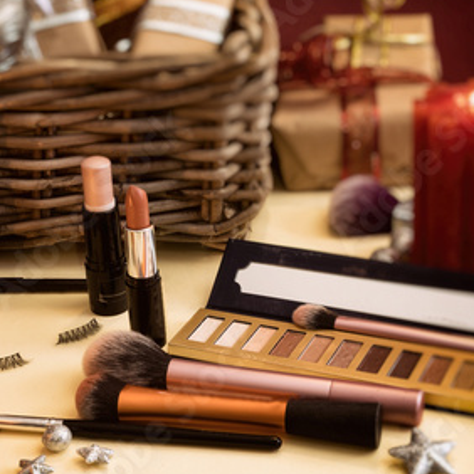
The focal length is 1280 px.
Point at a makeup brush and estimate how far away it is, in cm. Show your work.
Position in the image: (234, 379)
Endpoints: (86, 355), (422, 405)
Size in pixels = sqrt((422 - 86)**2 + (405 - 355)**2) = 340 px
True size ~ 18.7 cm
Distance = focal length * true size / size in pixels = 1280 * 18.7 / 340 = 70.4 cm
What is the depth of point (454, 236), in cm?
65.0
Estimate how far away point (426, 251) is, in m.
0.66
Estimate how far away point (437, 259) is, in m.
0.66
